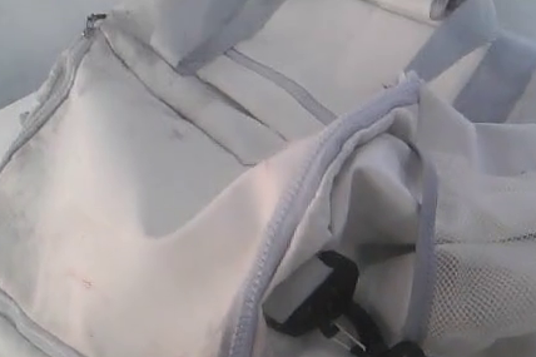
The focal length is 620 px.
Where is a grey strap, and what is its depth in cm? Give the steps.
Location: (495, 88)
Edges: (481, 64), (523, 93)
Apparent span = √((523 − 481)² + (93 − 64)²) = 51 px
Actual span ≈ 3.3 cm
Depth = focal length × actual span ÷ apparent span = 620 × 3.3 ÷ 51 = 40.1 cm
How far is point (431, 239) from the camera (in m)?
0.272
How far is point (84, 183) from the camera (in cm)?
39.0
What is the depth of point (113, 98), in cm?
43.6
